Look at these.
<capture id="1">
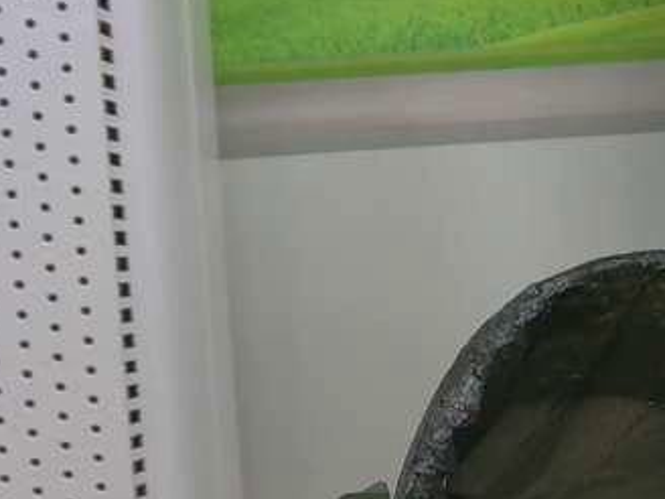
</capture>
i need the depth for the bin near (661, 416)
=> approx. 10.8 in
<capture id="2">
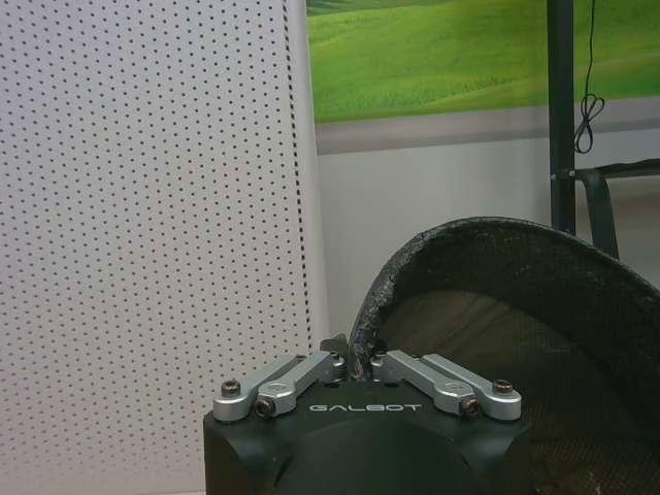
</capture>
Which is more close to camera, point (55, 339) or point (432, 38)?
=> point (55, 339)
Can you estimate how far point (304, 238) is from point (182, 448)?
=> approx. 15.1 in
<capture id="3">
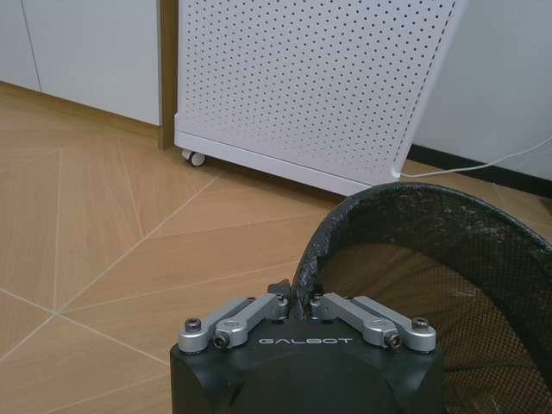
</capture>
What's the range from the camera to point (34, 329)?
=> approx. 18.1 in
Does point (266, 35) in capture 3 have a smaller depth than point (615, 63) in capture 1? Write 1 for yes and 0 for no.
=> 1
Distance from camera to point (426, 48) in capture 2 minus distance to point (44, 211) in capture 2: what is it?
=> approx. 18.8 in
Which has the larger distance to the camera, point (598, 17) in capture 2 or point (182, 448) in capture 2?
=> point (598, 17) in capture 2
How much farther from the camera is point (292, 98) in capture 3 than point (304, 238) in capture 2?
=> 4.5 in
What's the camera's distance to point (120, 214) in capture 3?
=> approx. 27.5 in
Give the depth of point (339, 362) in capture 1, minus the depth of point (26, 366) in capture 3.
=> 21.3 in
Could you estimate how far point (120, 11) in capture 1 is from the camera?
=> approx. 17.6 in
